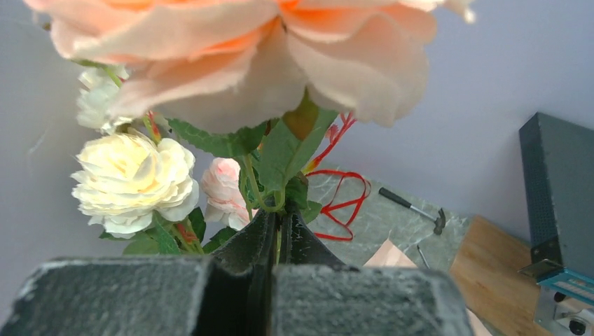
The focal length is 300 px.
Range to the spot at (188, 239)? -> 25.9cm from the camera.
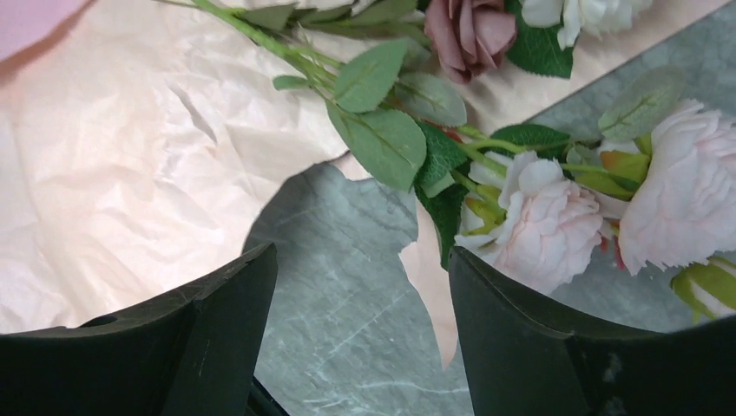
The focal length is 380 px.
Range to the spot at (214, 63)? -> 23.7cm from the camera.
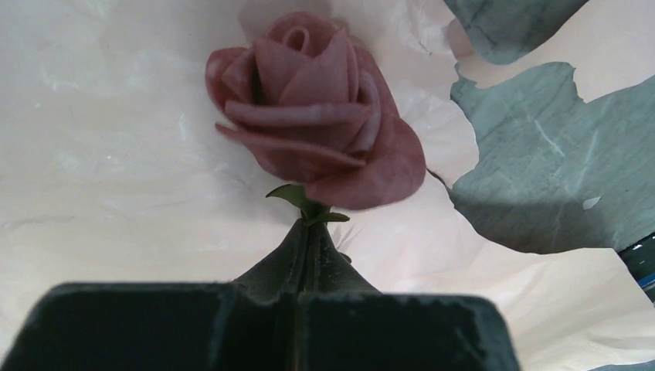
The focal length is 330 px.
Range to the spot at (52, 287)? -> 16.1cm from the camera.
